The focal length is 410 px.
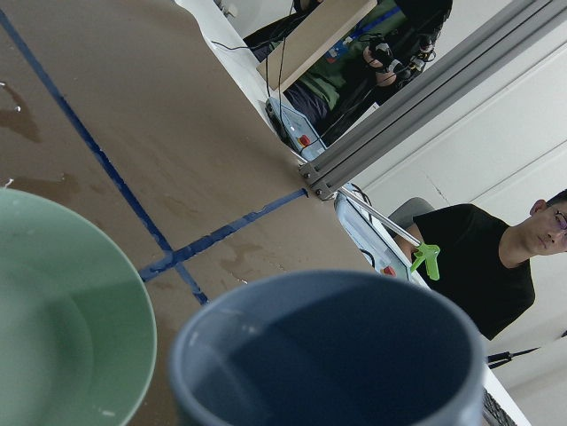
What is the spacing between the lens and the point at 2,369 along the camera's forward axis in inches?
6.86

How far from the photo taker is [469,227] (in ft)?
4.817

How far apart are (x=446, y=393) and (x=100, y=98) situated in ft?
1.154

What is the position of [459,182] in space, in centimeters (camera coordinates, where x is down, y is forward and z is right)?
(-17.2, 241.0, 102.8)

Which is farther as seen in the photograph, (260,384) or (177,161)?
(177,161)

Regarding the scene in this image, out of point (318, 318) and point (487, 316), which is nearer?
point (318, 318)

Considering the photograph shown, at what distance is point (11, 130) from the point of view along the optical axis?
263 millimetres

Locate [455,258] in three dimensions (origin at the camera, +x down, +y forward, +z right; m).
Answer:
(0.169, 1.474, 0.616)

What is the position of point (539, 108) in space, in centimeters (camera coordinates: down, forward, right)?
(-55.7, 221.4, 138.4)

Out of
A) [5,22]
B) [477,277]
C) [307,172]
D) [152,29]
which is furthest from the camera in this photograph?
[477,277]

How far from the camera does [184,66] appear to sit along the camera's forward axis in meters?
0.556

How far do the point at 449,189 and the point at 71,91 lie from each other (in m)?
2.398

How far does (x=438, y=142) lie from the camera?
7.873 ft

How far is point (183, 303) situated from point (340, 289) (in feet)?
0.585

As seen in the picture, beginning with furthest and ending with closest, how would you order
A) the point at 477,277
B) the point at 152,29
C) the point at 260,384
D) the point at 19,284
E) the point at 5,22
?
1. the point at 477,277
2. the point at 152,29
3. the point at 5,22
4. the point at 19,284
5. the point at 260,384

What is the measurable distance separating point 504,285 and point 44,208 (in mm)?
1568

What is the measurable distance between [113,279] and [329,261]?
36.4 centimetres

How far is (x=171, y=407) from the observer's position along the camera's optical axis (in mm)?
234

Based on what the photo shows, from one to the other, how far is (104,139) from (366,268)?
1.459 ft

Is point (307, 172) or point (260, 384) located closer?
point (260, 384)

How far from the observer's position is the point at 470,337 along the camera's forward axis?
11.2 centimetres

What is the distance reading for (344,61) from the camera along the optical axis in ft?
5.023

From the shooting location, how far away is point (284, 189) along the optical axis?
0.573m
